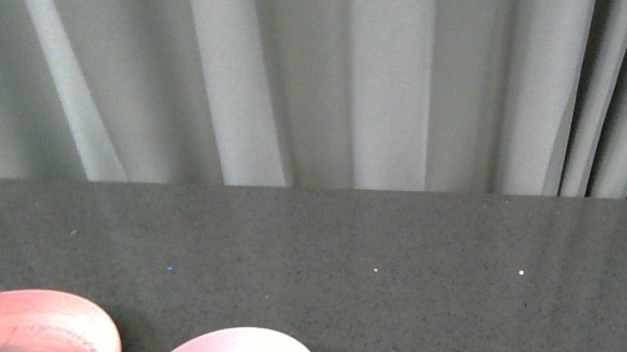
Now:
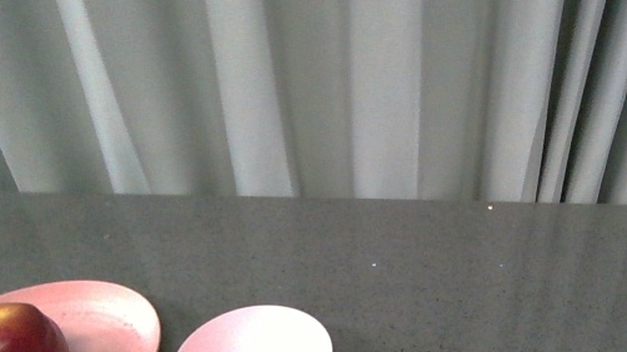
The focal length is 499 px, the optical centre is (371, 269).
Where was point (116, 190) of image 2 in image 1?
[89, 176]
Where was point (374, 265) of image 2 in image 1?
[375, 270]
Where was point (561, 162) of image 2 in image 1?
[588, 153]
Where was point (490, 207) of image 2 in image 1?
[507, 202]
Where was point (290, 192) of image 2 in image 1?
[282, 182]
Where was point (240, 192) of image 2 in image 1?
[226, 181]
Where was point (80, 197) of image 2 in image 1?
[50, 185]
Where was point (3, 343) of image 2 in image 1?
out of view
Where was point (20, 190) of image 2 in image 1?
out of view
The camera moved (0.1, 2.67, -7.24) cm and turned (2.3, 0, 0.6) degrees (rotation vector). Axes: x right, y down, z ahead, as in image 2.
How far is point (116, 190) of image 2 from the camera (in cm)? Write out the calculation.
Match in image 1: (89, 176)
Lens distortion: small
Without the rotation = (89, 176) rotated by (-2.3, 0, -0.6) degrees = (90, 200)
Parallax in x = 90 - 116 = -26 px
Pixels from centre = 90 - 371 = -281 px
Depth = (focal length * move right - pixels from centre * move ahead) / parallax = (499 * 0.1 - (-281) * (-7.24)) / (-26) = (49.9 - 2034.44) / (-26) = -1984.54 / (-26) = 76.3 cm
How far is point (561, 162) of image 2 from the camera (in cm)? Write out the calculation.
Match in image 1: (588, 153)
Lens distortion: small
Without the rotation = (588, 153) rotated by (-2.3, 0, -0.6) degrees = (585, 172)
Parallax in x = 585 - 561 = 24 px
Pixels from centre = 585 - 371 = 214 px
Depth = (focal length * move right - pixels from centre * move ahead) / parallax = (499 * 0.1 - 214 * (-7.24)) / 24 = (49.9 - (-1549.36)) / 24 = 1599.26 / 24 = 66.6 cm
